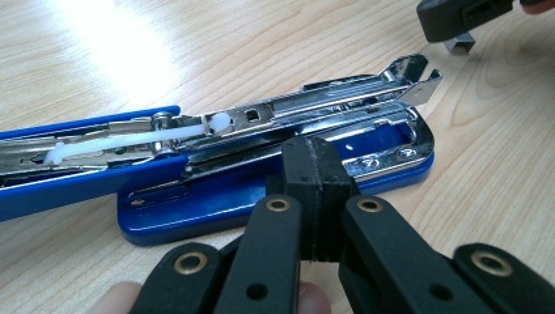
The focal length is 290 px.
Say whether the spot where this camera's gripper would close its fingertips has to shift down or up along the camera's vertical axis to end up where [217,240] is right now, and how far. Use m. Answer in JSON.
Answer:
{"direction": "down", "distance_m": 0.024}

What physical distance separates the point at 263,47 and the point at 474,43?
0.439 ft

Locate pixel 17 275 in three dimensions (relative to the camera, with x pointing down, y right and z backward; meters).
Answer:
(0.042, -0.092, -0.100)

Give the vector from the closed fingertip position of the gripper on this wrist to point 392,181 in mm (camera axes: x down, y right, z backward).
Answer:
(2, 37, -3)

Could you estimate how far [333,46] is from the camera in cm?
18.2

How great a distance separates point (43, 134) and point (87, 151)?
1.6cm

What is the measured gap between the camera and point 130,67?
164 mm

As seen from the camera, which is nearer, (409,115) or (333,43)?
(409,115)

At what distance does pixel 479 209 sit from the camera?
12.0cm

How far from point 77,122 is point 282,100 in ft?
0.23

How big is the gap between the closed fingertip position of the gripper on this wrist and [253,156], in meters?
0.02

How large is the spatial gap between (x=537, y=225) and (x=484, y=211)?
20mm

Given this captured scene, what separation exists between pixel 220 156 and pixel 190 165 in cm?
1.1

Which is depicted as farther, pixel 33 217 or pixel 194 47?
pixel 194 47

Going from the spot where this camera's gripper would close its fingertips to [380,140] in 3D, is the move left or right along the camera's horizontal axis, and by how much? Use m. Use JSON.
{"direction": "right", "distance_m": 0.034}

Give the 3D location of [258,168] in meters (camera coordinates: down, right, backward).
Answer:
(0.004, -0.007, -0.107)

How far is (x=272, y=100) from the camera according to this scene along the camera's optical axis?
0.11m

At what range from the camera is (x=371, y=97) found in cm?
11.0

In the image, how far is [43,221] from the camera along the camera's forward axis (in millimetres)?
111

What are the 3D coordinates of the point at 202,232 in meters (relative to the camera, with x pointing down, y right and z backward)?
(0.028, -0.029, -0.108)

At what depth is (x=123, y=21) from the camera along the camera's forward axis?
190 mm

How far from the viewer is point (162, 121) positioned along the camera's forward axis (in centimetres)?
10.0

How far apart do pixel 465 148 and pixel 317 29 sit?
0.386 ft

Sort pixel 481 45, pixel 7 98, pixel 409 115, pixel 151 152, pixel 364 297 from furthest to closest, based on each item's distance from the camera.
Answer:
pixel 481 45 > pixel 7 98 > pixel 409 115 > pixel 151 152 > pixel 364 297

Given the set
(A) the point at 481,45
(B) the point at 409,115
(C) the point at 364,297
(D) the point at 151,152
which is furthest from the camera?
(A) the point at 481,45

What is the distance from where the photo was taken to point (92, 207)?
0.377 feet
